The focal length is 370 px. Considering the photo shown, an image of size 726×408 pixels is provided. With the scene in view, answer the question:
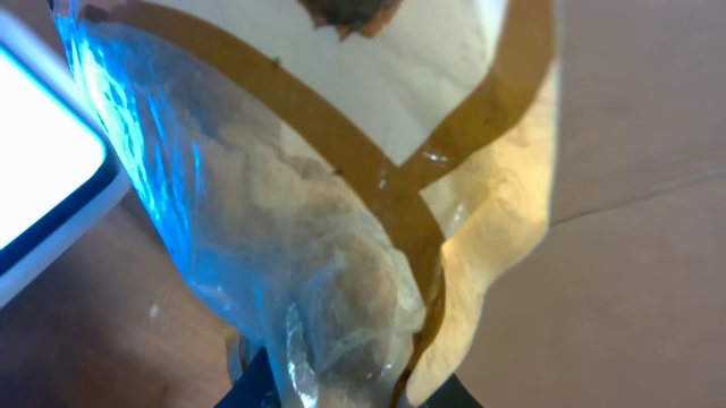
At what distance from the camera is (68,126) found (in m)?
0.14

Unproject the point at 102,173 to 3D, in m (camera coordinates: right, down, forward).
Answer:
(-0.106, -0.012, 0.151)

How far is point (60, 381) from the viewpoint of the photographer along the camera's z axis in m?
0.18

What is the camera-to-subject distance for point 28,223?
0.13 meters

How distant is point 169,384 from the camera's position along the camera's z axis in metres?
0.23

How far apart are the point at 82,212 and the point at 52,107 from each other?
4.3 centimetres

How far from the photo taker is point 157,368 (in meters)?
0.22

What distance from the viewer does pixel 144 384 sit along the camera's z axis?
0.21m

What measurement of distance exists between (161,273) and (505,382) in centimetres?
27.7

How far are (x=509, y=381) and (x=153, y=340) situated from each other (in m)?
0.27

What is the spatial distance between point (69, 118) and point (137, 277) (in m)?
0.12

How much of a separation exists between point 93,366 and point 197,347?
65 mm

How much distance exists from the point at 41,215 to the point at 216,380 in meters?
0.17

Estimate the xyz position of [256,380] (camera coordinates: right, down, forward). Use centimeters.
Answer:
(-1.8, 3.1, 6.3)

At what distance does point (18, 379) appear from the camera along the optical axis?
17.0cm

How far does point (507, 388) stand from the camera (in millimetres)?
302

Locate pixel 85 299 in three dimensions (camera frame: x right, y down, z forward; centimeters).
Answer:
(-15.4, 5.5, 20.4)

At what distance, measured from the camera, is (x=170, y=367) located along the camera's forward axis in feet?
0.75
